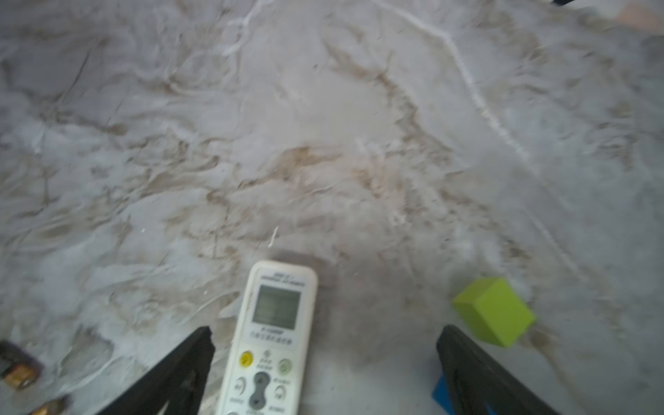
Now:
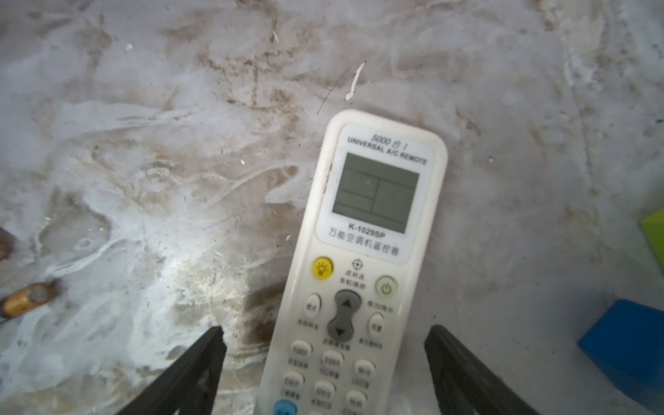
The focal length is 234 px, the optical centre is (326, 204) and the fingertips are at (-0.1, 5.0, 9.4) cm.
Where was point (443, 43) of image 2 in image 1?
[321, 211]
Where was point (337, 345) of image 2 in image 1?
[255, 413]
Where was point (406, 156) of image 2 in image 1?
[293, 283]
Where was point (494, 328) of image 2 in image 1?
[373, 391]
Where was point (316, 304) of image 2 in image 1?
[241, 385]
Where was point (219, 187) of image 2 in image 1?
[189, 311]
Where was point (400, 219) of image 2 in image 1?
[292, 321]
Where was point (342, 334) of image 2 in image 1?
[257, 404]
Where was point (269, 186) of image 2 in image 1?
[221, 306]
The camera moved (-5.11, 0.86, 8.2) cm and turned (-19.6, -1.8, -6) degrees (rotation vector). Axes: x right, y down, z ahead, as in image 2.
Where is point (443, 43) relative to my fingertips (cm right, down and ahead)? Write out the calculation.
Same point in image 1: (321, 211)
Lens distortion: small
With the camera's turn undone = (321, 211) rotated by (19.6, 1.8, 6) degrees = (332, 128)
Disparity in x = 332 - 443 = -111 px
Pixels from centre = 332 - 326 = 6 px
Depth = (focal length · move right - pixels from centre · move ahead) / disparity = (234 · (-5.11) - 6 · 8.2) / (-111) = (-1195.74 - 49.2) / (-111) = -1244.94 / (-111) = 11.2 cm
Right of the camera ≈ 5.6 cm
Down from the camera ≈ -7.2 cm
Offset = (right, down, depth) - fingertips = (5.6, -7.2, 11.2) - (-0.1, 5.0, 9.4) = (5.7, -12.2, 1.8) cm
Would the fingertips close on that exact spot? no
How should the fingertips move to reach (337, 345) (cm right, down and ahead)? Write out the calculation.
Same point in image 1: (255, 413)
Lens distortion: small
With the camera's turn undone = (255, 413) rotated by (19.6, 1.8, 6) degrees = (262, 292)
Disparity in x = 262 - 337 = -75 px
Pixels from centre = 262 - 326 = -64 px
Depth = (focal length · move right - pixels from centre · move ahead) / disparity = (234 · (-5.11) - (-64) · 8.2) / (-75) = (-1195.74 - (-524.8)) / (-75) = -670.94 / (-75) = 8.9 cm
Right of the camera ≈ 0.4 cm
Down from the camera ≈ 5.0 cm
Offset = (right, down, depth) - fingertips = (0.4, 5.0, 8.9) - (-0.1, 5.0, 9.4) = (0.5, 0.0, -0.5) cm
Would the fingertips close on that exact spot? yes
